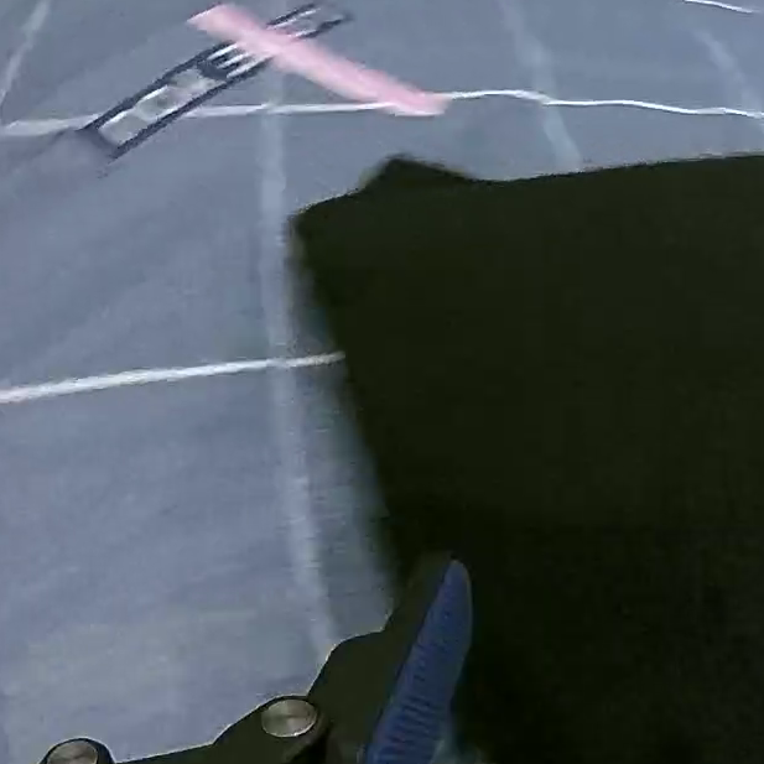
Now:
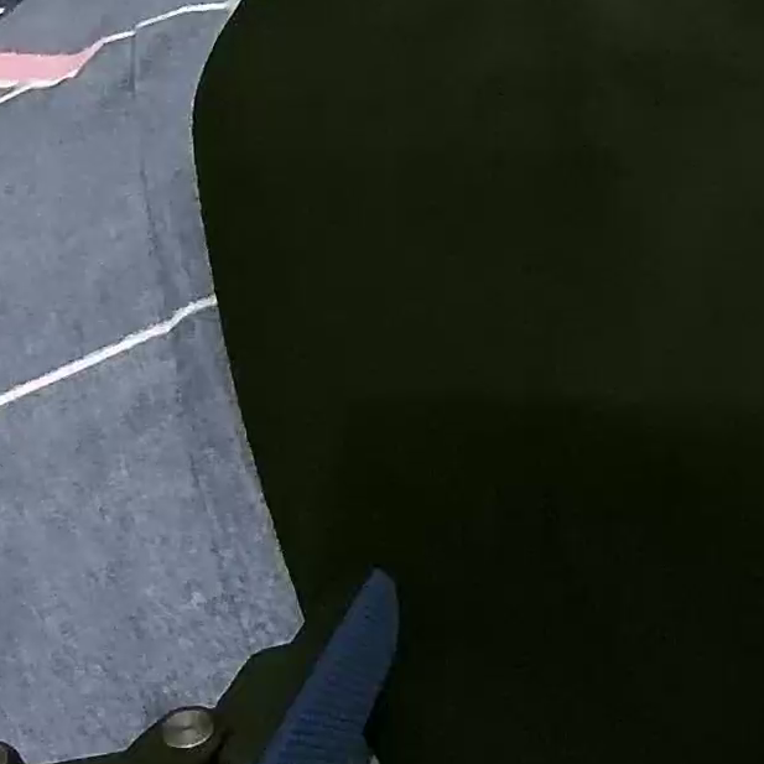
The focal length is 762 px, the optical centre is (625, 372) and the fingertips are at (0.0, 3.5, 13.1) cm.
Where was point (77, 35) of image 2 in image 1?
[420, 75]
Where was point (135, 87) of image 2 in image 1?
[486, 144]
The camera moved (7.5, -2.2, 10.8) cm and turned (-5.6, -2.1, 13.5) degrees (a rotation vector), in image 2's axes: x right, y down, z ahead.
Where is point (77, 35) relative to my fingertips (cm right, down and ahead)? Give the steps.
In image 1: (420, 75)
Lens distortion: too large to triangulate
Depth by eye ≈ 18.9 cm
Right of the camera ≈ -18.5 cm
Down from the camera ≈ -11.4 cm
Offset = (right, down, depth) - fingertips = (-18.5, -11.4, 18.9) - (0.0, 3.5, 13.1) = (-18.5, -14.9, 5.8) cm
Between the fingers? no
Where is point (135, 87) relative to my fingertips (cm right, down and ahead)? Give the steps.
In image 1: (486, 144)
Lens distortion: too large to triangulate
Depth by eye ≈ 18.0 cm
Right of the camera ≈ -14.5 cm
Down from the camera ≈ -8.5 cm
Offset = (right, down, depth) - fingertips = (-14.5, -8.5, 18.0) - (0.0, 3.5, 13.1) = (-14.5, -12.0, 4.9) cm
Between the fingers? no
